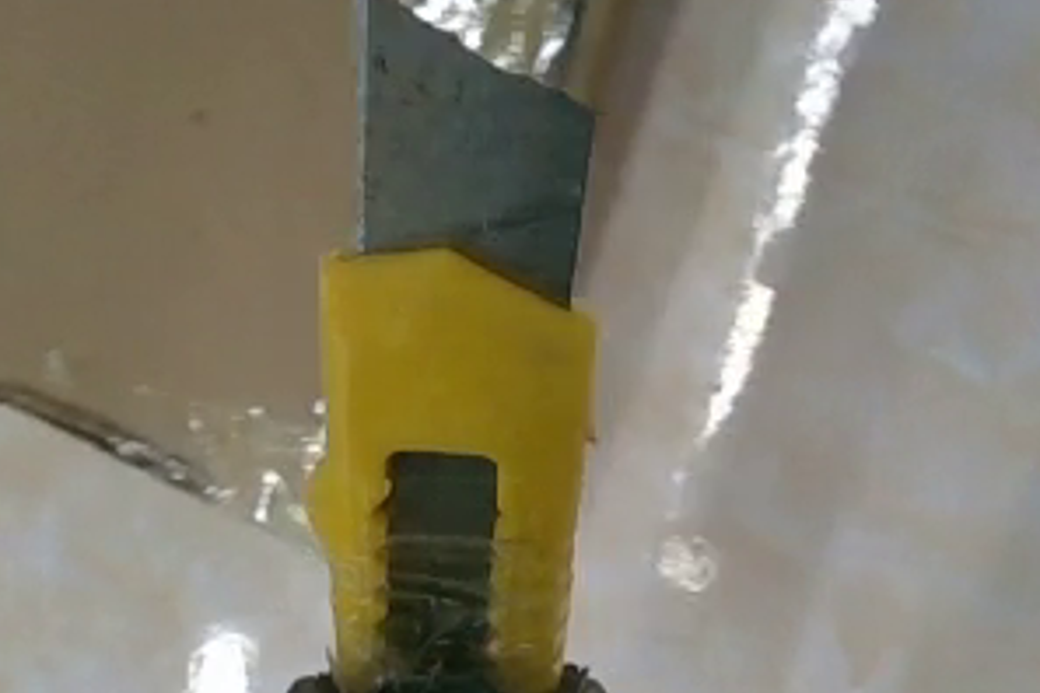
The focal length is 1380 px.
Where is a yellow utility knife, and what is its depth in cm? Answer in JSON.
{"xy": [446, 491], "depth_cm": 11.8}
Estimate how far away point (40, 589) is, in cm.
32.1
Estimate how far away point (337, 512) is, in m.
0.121
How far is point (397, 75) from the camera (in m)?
0.097
